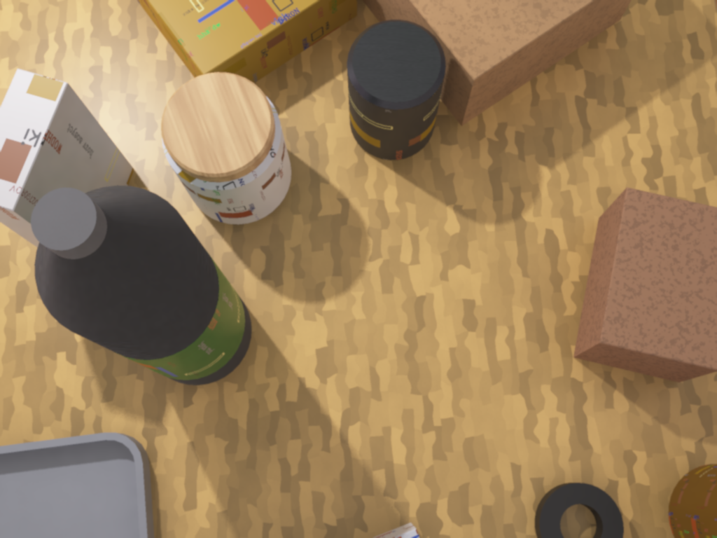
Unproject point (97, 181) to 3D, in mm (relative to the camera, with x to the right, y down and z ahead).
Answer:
(-204, -69, 647)

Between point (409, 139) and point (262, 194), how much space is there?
0.416 feet

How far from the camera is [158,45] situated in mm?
742

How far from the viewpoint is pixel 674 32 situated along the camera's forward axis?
740mm

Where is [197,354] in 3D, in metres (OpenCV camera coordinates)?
(-0.107, 0.057, 0.551)

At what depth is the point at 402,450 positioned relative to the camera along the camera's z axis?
2.150 feet

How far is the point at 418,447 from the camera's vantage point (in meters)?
0.656

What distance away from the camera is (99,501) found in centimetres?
64.5

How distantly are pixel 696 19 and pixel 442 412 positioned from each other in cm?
42.1

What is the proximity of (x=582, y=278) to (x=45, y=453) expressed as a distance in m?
0.456

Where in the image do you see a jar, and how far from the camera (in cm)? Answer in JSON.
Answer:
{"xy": [227, 147], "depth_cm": 59.8}

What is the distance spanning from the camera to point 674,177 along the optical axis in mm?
707

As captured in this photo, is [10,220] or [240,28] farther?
[240,28]

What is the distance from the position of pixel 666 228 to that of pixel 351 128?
10.60 inches

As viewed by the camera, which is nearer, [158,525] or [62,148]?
[62,148]

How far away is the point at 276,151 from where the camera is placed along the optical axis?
0.618 m

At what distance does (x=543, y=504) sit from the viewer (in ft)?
2.063

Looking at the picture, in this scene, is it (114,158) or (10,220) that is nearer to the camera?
(10,220)
